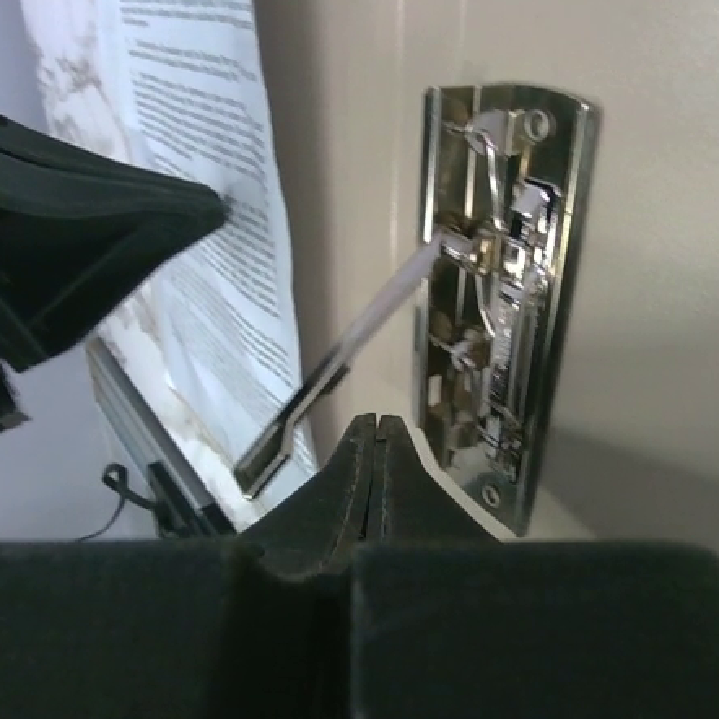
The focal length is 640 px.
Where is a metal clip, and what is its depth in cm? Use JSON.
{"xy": [508, 148], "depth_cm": 12.2}
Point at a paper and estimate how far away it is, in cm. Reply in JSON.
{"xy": [143, 38], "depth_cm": 27.1}
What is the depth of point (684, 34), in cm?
9.1
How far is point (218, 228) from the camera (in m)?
0.234
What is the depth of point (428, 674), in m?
0.030
